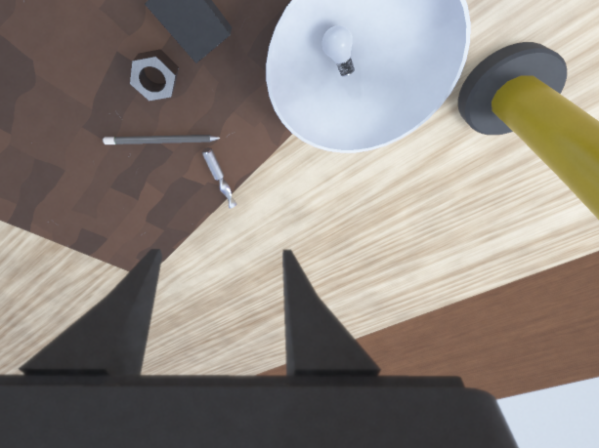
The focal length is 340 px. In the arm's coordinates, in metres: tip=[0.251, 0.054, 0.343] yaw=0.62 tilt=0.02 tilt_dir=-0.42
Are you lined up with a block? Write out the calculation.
Block: pixel (189, 15)
Going straight down, the gripper lands at: (244, 26)
Error right in the image ≈ -0.044 m
Error up in the image ≈ 0.014 m
Image right, in the arm's axes = (cos(yaw), sin(yaw)) = (cos(0.62), sin(0.62)) = (0.814, 0.581)
Image up, in the arm's axes = (-sin(yaw), cos(yaw)) = (-0.581, 0.814)
Move = error right × image right + error up × image up = -0.044 × (0.814, 0.581) + 0.014 × (-0.581, 0.814) = (-0.044, -0.014) m
Target = tip + move = (0.251, 0.054) + (-0.044, -0.014) = (0.207, 0.040) m
Distance to move = √((-0.044)² + (-0.014)²) = 0.046 m
Lined up (within 0.02 m)? 0.046 ≥ 0.02, so no
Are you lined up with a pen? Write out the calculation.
Pen: pixel (159, 139)
Going straight down, the gripper lands at: (244, 26)
Error right in the image ≈ -0.096 m
Error up in the image ≈ -0.113 m
Image right, in the arm's axes = (cos(yaw), sin(yaw)) = (cos(0.62), sin(0.62)) = (0.814, 0.581)
Image up, in the arm's axes = (-sin(yaw), cos(yaw)) = (-0.581, 0.814)
Move = error right × image right + error up × image up = -0.096 × (0.814, 0.581) + (-0.113) × (-0.581, 0.814) = (-0.012, -0.148) m
Target = tip + move = (0.251, 0.054) + (-0.012, -0.148) = (0.239, -0.094) m
Distance to move = √((-0.012)² + (-0.148)²) = 0.148 m
Lined up (within 0.02 m)? 0.148 ≥ 0.02, so no
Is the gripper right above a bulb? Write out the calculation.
Bulb: pixel (339, 48)
Going straight down, the gripper lands at: (244, 26)
Error right in the image ≈ 0.082 m
Error up in the image ≈ -0.009 m
Image right, in the arm's axes = (cos(yaw), sin(yaw)) = (cos(0.62), sin(0.62)) = (0.814, 0.581)
Image up, in the arm's axes = (-sin(yaw), cos(yaw)) = (-0.581, 0.814)
Move = error right × image right + error up × image up = 0.082 × (0.814, 0.581) + (-0.009) × (-0.581, 0.814) = (0.072, 0.040) m
Target = tip + move = (0.251, 0.054) + (0.072, 0.040) = (0.323, 0.094) m
Distance to move = √(0.072² + 0.040²) = 0.082 m
Lined up (within 0.02 m)? 0.082 ≥ 0.02, so no
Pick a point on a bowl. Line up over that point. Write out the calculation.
Bowl: pixel (388, 51)
Going straight down, the gripper lands at: (244, 26)
Error right in the image ≈ 0.134 m
Error up in the image ≈ -0.019 m
Image right, in the arm's axes = (cos(yaw), sin(yaw)) = (cos(0.62), sin(0.62)) = (0.814, 0.581)
Image up, in the arm's axes = (-sin(yaw), cos(yaw)) = (-0.581, 0.814)
Move = error right × image right + error up × image up = 0.134 × (0.814, 0.581) + (-0.019) × (-0.581, 0.814) = (0.120, 0.062) m
Target = tip + move = (0.251, 0.054) + (0.120, 0.062) = (0.371, 0.116) m
Distance to move = √(0.120² + 0.062²) = 0.135 m
Already lined up (within 0.02 m)? 0.135 ≥ 0.02, so no
